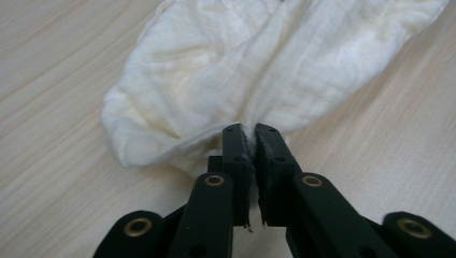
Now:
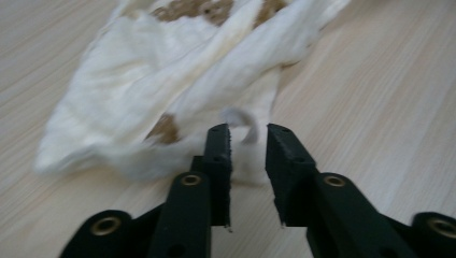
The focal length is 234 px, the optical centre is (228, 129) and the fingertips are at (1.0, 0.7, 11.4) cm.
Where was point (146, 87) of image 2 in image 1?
[213, 77]
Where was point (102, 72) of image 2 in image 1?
[167, 57]
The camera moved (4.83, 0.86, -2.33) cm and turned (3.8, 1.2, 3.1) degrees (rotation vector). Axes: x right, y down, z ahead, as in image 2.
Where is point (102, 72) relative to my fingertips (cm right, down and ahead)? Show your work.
Match in image 1: (167, 57)
Lens distortion: small
With the camera's turn undone = (167, 57) rotated by (-3.8, -1.2, -3.1) degrees = (160, 77)
Parallax in x = 160 - 102 = 58 px
Pixels from centre = 160 - 228 = -68 px
Depth = (focal length * move right - pixels from centre * move ahead) / parallax = (234 * 4.83 - (-68) * (-2.33)) / 58 = (1130.22 - 158.44) / 58 = 971.78 / 58 = 16.8 cm
Right of the camera = (x - centre x) * depth / focal length = (102 - 228) * 16.8 / 234 = -9.0 cm
Down from the camera = (y - centre y) * depth / focal length = (72 - 129) * 16.8 / 234 = -4.1 cm
Offset = (right, down, depth) - fingertips = (-9.0, -4.1, 16.8) - (1.0, 0.7, 11.4) = (-10.0, -4.8, 5.4) cm
Would the fingertips close on that exact spot? no
